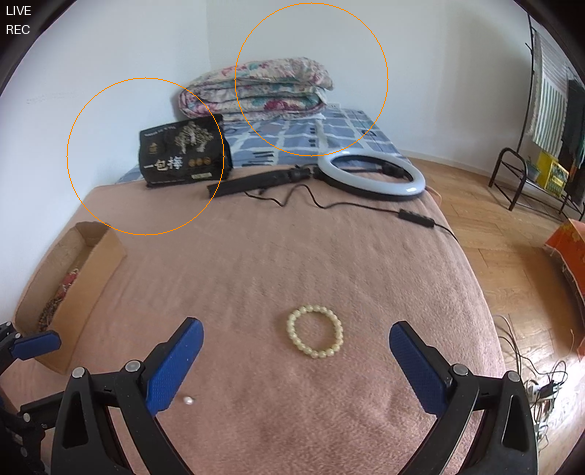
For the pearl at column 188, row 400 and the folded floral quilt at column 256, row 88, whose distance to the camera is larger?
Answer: the folded floral quilt
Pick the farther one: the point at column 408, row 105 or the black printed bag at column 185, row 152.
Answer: the point at column 408, row 105
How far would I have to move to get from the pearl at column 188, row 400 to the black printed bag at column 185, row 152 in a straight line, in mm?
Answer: 482 millimetres
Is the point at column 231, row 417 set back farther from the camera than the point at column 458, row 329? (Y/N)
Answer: N
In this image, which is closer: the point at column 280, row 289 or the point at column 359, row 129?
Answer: the point at column 280, row 289
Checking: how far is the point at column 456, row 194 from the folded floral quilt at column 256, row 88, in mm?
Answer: 1256 millimetres
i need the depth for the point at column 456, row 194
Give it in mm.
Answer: 1073 millimetres
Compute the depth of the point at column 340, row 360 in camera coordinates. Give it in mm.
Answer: 203 millimetres
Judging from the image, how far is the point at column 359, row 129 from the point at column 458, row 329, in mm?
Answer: 891 millimetres
